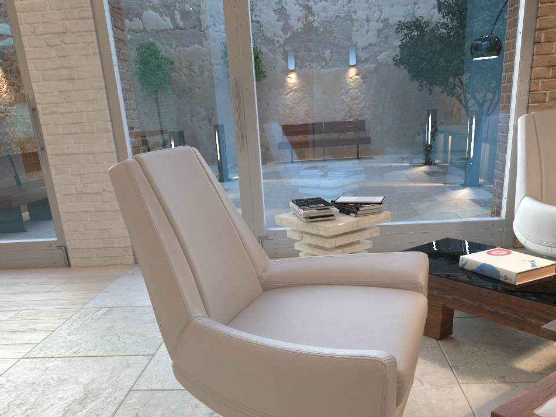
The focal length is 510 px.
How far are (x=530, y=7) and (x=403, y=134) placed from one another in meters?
1.09

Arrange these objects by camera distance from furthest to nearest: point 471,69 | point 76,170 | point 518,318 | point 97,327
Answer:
point 76,170, point 471,69, point 97,327, point 518,318

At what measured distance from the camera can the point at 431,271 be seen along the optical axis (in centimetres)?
239

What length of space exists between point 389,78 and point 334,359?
299 cm

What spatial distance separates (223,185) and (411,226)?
1.49 meters

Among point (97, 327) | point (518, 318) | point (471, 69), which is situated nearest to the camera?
point (518, 318)

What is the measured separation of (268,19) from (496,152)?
6.19 ft

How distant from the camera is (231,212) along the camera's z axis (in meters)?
2.02

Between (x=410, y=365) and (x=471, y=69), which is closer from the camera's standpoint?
(x=410, y=365)

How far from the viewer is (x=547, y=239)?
2.77m

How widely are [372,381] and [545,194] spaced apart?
101 inches

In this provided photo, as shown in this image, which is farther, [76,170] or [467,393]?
[76,170]

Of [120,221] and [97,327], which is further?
[120,221]

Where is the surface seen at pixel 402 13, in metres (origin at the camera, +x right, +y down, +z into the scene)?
(0.85, -1.30, 3.77)

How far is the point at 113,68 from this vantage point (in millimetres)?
3922

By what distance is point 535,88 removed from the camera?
12.1ft

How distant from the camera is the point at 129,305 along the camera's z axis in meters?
3.19

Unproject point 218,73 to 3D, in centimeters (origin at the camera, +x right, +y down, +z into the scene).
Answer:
(-43, -95, 393)

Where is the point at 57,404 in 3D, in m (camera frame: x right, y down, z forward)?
(-0.93, 0.82, 2.04)

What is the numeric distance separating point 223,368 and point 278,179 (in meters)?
2.73

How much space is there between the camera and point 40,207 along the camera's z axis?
166 inches

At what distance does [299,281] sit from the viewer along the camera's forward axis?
2.04m

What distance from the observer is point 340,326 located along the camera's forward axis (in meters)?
1.61
